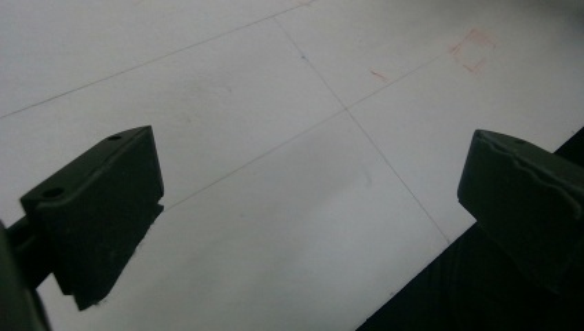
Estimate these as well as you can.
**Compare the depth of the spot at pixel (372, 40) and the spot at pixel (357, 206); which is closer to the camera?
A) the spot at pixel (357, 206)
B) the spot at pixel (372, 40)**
A

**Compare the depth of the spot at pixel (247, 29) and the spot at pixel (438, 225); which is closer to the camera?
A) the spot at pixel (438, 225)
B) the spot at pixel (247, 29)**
A

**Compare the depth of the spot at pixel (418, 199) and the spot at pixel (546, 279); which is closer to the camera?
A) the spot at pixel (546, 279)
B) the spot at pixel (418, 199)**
A

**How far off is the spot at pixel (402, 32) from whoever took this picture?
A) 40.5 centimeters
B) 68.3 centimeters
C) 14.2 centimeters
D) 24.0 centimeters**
D

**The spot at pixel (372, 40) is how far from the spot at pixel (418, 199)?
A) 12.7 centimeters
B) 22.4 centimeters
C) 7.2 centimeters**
A

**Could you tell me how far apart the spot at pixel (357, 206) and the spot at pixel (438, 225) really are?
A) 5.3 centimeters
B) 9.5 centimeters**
A

